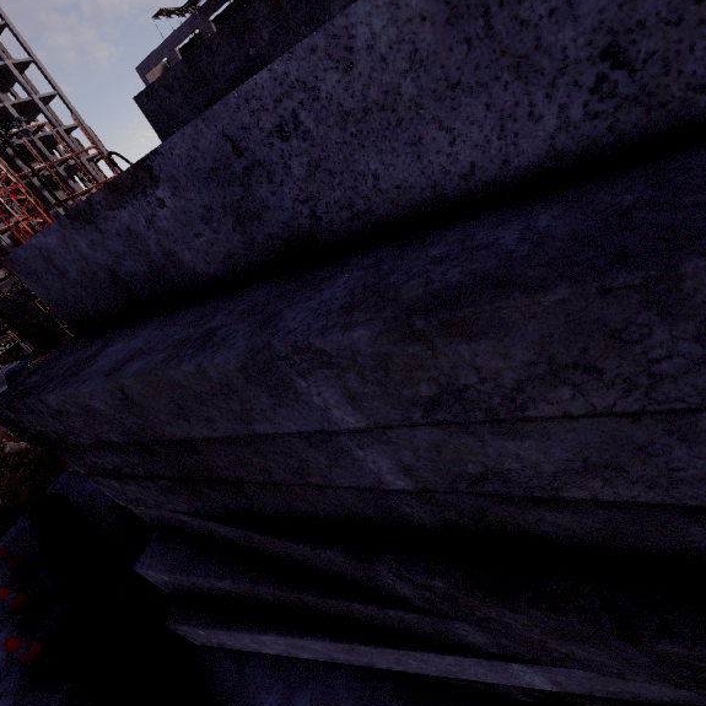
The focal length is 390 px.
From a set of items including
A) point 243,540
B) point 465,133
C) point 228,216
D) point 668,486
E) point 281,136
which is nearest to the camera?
point 668,486

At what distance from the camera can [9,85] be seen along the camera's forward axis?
53.4 meters

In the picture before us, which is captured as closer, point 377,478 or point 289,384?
point 289,384

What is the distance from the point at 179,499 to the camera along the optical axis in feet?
6.28

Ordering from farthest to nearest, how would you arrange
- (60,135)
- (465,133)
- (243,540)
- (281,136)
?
(60,135), (243,540), (281,136), (465,133)

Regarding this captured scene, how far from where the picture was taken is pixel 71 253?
1.78 meters

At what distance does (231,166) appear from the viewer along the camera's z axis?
120 cm

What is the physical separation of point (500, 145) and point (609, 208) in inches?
12.2

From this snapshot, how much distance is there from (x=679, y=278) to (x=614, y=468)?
0.46 m

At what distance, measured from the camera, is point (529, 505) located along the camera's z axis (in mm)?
1046

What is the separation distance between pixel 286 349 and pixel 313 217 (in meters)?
0.52

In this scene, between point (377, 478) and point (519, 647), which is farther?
point (519, 647)

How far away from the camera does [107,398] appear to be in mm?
1367

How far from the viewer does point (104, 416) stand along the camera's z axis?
1477mm

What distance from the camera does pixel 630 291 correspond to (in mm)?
596

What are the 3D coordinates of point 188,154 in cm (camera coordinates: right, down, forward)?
(-52, -62, 123)

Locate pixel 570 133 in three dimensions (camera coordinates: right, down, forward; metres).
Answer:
(0.47, -0.48, 0.87)

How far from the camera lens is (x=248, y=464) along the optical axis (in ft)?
4.63

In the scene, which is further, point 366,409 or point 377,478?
point 377,478

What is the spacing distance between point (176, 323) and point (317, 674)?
251 cm

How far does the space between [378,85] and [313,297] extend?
0.52m

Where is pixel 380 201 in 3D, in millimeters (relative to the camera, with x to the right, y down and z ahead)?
(74, -426, 1118)

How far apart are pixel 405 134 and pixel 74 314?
2.07m
